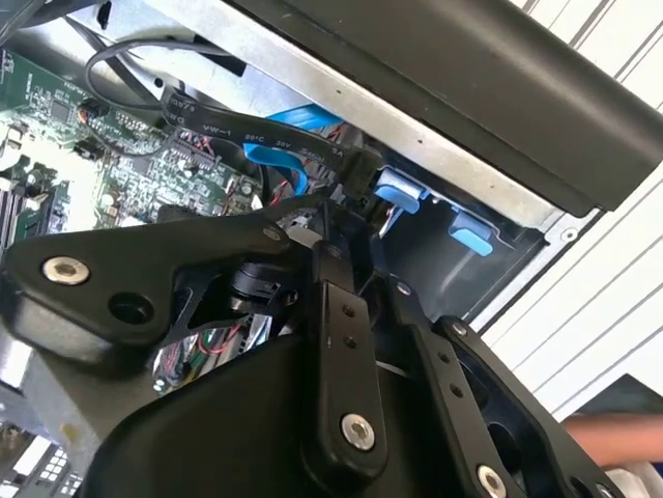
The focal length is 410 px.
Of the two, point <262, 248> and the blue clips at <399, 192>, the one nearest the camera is point <262, 248>.
